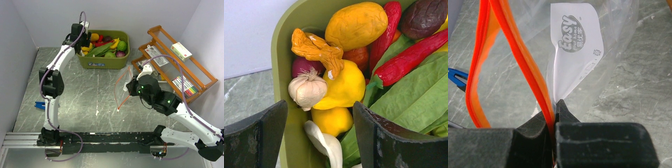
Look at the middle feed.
* **depth at the yellow fruit seen at (332,120):** 22.8 centimeters
* **depth at the garlic bulb seen at (308,89):** 18.6 centimeters
* **depth at the surface at (331,106):** 22.0 centimeters
* **depth at the red chili seen at (419,52):** 21.5 centimeters
* **depth at the surface at (309,131):** 20.5 centimeters
* **depth at the surface at (342,32):** 20.0 centimeters
* **the surface at (336,133) observed depth:** 22.4 centimeters
* **more distant of the surface at (362,40) / the surface at (231,97):** The surface at (231,97)
